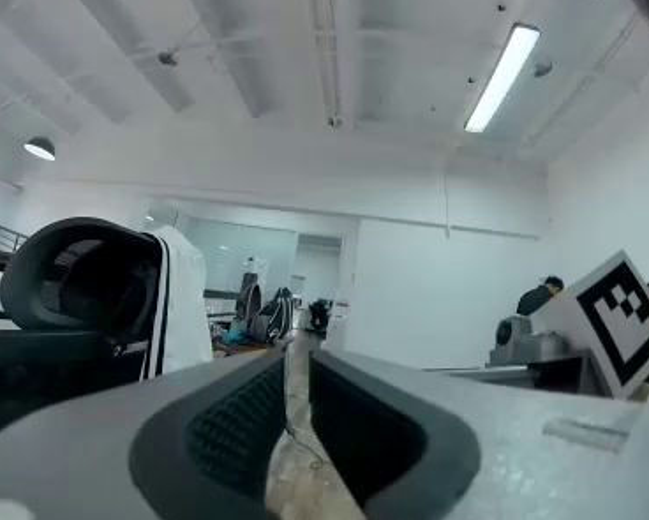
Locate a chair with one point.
(55, 312)
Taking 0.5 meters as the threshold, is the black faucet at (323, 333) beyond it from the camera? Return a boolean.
No black faucet in view, so I can't say.
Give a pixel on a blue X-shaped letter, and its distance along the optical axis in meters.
I can't answer that: there isn't a blue X-shaped letter in the photo.
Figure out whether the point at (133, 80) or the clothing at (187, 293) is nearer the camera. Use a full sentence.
In this photo, of the clothing at (187, 293) and the point at (133, 80), the one closer to the camera is the clothing at (187, 293).
